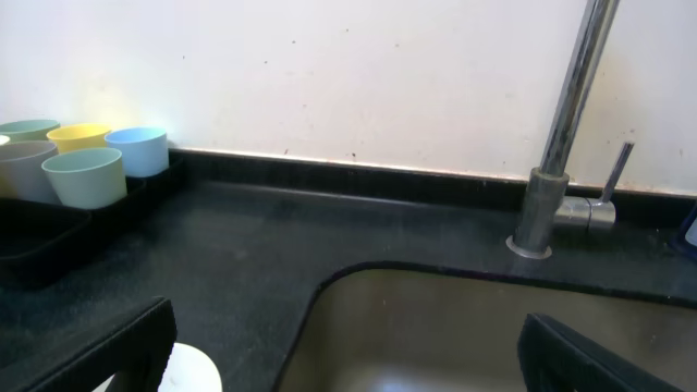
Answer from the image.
**Question:** If the tap got shoved away from the green cup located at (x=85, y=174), would it move to the right from the camera's view?
**Answer:** yes

**Question:** In a copy of this image mirrored top-to-bottom, is the green cup to the right or left of the tap?
**Answer:** left

